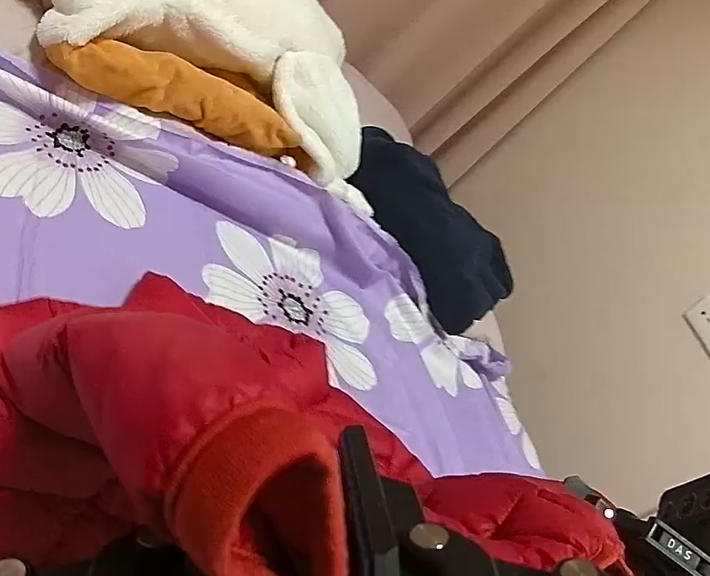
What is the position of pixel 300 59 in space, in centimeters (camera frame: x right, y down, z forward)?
(-6.1, -28.3, 56.4)

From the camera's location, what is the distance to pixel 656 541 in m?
0.23

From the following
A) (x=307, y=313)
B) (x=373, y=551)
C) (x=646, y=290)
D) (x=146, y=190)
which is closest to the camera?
(x=373, y=551)

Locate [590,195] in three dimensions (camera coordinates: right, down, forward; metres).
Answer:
(0.707, -0.280, 1.344)

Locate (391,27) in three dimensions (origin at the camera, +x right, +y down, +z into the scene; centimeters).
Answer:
(11.9, -74.1, 127.0)

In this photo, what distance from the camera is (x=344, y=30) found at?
1.25 meters

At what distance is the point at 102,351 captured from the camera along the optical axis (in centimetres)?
8.2

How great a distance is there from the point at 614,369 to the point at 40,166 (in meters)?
1.25

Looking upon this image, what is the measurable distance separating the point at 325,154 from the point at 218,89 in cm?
15.8

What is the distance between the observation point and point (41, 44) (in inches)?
14.64

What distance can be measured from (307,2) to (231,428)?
0.64 meters

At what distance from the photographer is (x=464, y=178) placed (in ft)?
5.64

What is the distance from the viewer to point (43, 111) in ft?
1.31

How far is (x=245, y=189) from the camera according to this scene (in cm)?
54.5

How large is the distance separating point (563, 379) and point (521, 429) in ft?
1.52

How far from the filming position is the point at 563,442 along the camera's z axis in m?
1.14

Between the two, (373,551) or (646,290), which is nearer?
(373,551)

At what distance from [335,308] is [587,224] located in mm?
1027

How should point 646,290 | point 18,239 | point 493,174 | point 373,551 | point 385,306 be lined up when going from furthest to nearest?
point 493,174, point 646,290, point 385,306, point 18,239, point 373,551

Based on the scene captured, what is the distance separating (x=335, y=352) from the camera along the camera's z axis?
1.794ft

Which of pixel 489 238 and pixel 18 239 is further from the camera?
pixel 489 238

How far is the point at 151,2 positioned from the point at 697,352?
1.25 metres

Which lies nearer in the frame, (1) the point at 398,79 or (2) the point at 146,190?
(2) the point at 146,190
